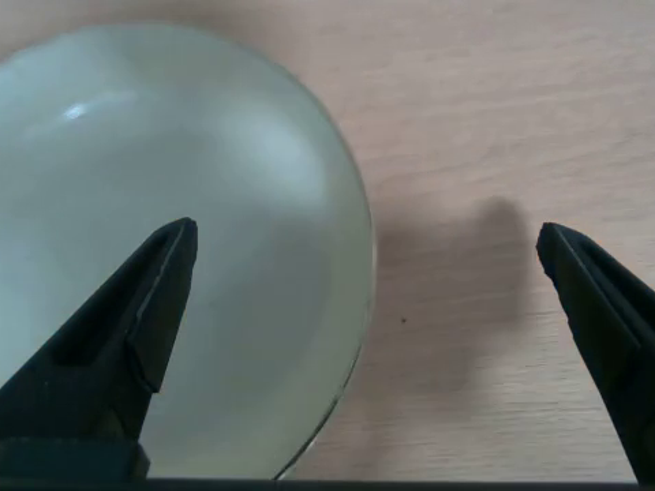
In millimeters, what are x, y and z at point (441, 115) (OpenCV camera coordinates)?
(45, -52, 177)

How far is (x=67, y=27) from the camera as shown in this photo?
19.4cm

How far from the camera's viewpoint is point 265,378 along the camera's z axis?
0.518 ft

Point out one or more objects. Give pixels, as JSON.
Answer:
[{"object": "dish", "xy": [116, 258]}]

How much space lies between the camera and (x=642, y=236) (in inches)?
6.34

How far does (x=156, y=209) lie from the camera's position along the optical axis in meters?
0.177

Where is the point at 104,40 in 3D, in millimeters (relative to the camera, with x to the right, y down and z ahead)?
(-86, -80, 173)

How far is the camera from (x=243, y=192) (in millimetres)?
174

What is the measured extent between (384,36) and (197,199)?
0.338 feet

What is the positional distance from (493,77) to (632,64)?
58mm

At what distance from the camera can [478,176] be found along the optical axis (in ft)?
0.557

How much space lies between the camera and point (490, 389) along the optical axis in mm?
151

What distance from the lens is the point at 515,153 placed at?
0.562ft

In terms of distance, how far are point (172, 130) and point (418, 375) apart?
0.133 m

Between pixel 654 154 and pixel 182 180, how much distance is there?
18.5 cm
